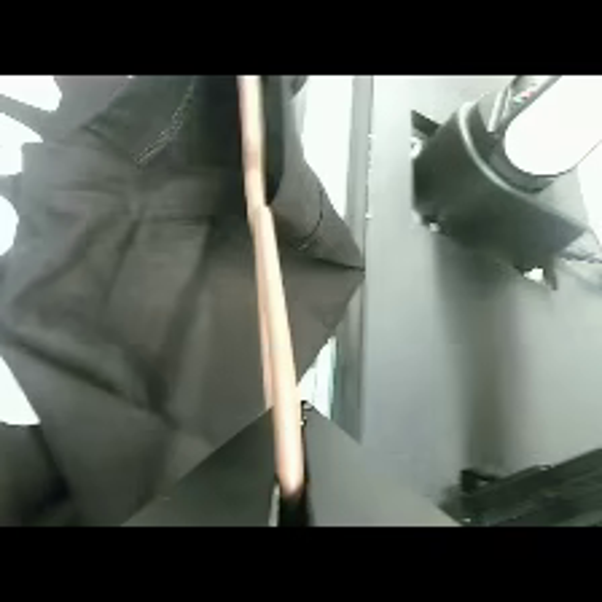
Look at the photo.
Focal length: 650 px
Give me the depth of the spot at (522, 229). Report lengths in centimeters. 53.1
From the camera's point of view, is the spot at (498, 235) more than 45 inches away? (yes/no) No
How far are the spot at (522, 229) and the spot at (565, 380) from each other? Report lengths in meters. 0.127
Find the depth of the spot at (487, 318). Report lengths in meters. 0.486
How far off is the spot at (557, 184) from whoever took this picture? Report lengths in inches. 21.5
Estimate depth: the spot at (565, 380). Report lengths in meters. 0.496
